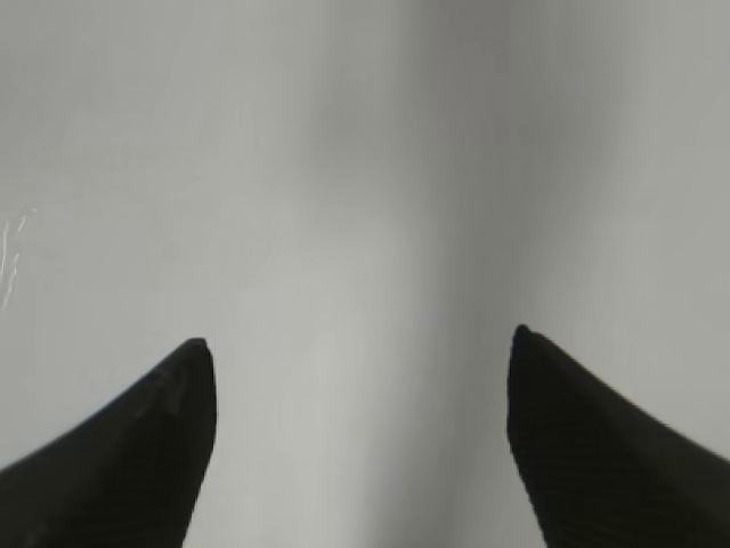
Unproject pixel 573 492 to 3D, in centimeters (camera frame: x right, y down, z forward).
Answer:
(3.3, 3.8, 9.0)

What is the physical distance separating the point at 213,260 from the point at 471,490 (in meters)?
0.161

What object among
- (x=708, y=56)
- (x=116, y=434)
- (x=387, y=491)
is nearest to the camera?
(x=116, y=434)

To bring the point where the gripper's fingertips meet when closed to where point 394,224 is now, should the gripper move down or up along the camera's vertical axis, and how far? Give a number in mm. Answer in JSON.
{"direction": "up", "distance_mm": 38}

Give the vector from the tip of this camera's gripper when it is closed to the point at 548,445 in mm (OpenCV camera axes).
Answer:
(33, 9, -21)

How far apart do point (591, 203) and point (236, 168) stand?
157mm

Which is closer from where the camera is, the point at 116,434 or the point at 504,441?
the point at 116,434

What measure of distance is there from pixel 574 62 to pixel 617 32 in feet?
0.067

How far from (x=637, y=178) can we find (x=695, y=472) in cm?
19.6

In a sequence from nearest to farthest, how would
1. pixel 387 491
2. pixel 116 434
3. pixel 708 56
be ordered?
1. pixel 116 434
2. pixel 708 56
3. pixel 387 491

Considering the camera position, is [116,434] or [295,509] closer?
[116,434]

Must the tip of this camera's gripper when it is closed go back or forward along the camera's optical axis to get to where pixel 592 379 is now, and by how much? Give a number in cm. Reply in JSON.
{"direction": "back", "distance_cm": 2.4}

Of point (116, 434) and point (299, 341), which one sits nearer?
point (116, 434)

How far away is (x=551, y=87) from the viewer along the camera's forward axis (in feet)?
0.783

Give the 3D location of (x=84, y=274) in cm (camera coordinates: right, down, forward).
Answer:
(-13.2, 1.0, 26.3)

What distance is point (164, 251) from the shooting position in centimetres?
25.9

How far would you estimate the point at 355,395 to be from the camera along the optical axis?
26.2 centimetres

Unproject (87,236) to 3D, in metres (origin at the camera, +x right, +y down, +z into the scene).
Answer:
(-0.130, -0.008, 0.260)

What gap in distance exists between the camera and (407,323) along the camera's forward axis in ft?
0.841

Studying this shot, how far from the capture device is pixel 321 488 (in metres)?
0.269

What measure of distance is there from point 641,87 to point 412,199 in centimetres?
10.6

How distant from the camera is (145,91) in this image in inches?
9.82

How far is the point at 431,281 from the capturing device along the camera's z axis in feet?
0.830

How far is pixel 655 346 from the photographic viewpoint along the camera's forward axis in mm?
251

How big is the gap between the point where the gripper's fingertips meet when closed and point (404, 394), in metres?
0.146

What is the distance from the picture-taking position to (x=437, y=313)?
25.5cm

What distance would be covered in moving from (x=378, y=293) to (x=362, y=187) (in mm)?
49
